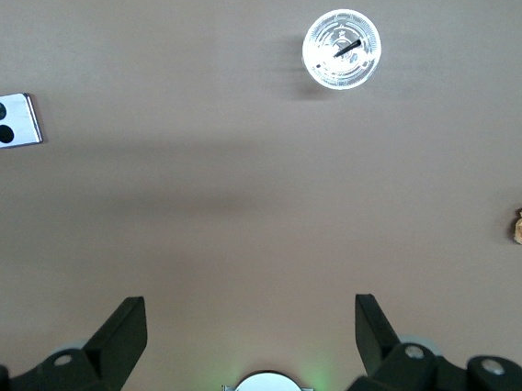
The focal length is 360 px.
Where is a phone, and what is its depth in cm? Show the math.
Position in the image: (12, 120)
Edges: (6, 95), (20, 146)
Size in pixels = √((20 - 6)² + (146 - 95)²) = 53 px
Physical size ≈ 8.7 cm
Distance from the camera = focal length · physical size / size in pixels = 360 · 8.7 / 53 = 59.1 cm
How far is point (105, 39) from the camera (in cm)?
58.4
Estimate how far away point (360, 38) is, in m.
0.450
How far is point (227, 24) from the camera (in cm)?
57.4
